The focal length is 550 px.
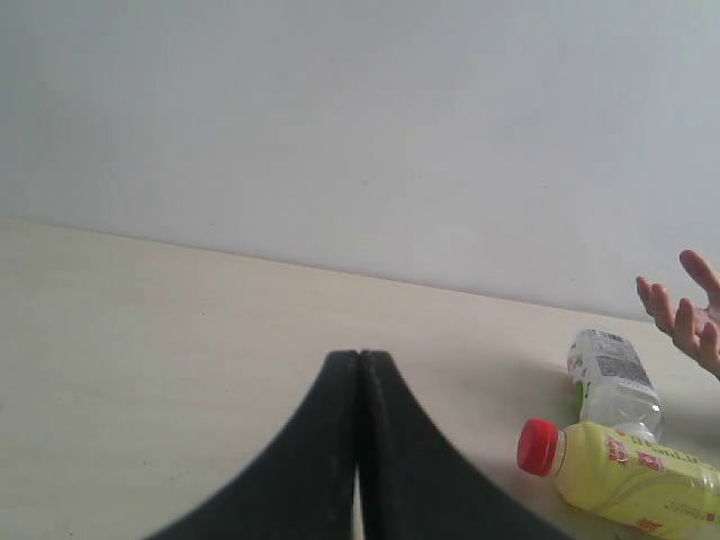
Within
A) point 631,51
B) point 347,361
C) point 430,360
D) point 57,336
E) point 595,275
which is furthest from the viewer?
point 595,275

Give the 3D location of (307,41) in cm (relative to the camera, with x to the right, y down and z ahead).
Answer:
(-5.4, -22.1, 60.3)

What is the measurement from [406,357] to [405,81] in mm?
307

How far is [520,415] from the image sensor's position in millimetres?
501

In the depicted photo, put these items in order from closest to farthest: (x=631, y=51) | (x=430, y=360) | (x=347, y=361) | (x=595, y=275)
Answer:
(x=347, y=361)
(x=430, y=360)
(x=631, y=51)
(x=595, y=275)

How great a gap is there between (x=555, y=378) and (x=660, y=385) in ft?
0.44

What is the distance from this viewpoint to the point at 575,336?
636 mm

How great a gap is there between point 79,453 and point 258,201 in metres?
0.36

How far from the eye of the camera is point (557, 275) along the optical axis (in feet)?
2.47

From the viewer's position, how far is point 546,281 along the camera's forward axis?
0.76m

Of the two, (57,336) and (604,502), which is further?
(57,336)

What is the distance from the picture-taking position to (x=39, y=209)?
65.4cm

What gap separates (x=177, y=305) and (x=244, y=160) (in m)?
0.19

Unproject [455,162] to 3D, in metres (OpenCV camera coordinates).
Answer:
(0.118, -0.100, 0.673)

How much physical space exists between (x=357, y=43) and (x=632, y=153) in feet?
1.20

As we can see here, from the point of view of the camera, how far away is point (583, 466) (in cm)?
37.7

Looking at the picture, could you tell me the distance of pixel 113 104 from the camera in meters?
0.61

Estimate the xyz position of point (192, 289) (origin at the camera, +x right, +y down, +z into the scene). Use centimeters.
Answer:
(-17.6, 4.7, 59.1)

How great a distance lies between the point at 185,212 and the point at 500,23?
0.42 metres

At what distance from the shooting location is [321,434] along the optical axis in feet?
0.27

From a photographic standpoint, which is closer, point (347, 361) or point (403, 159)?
point (347, 361)

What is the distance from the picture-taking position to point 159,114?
62.2 centimetres

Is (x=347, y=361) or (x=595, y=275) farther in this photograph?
(x=595, y=275)
